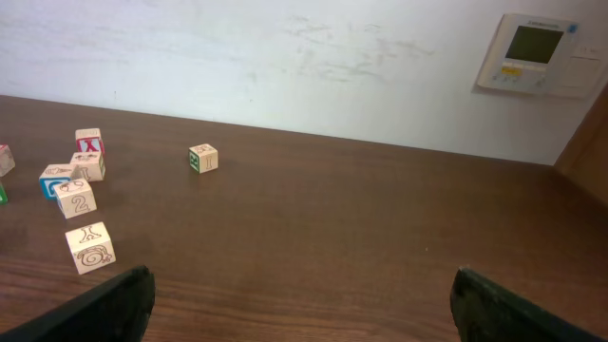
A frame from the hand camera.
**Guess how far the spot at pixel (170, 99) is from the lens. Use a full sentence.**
In camera coordinates, the spot at pixel (170, 99) has a depth of 605 millimeters.

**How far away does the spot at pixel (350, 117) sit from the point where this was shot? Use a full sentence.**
Seen from the camera, the spot at pixel (350, 117) lies at a depth of 616 millimeters.

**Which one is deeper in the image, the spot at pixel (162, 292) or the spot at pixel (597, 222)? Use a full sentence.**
Of the spot at pixel (597, 222) and the spot at pixel (162, 292), the one with the larger depth is the spot at pixel (597, 222).

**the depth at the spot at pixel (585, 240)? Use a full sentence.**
The spot at pixel (585, 240) appears at a camera distance of 435 millimeters.

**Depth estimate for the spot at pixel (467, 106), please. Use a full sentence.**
In this image, the depth of the spot at pixel (467, 106) is roughly 601 millimeters.

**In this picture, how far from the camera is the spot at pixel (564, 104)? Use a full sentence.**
The spot at pixel (564, 104) lies at roughly 595 millimeters from the camera.

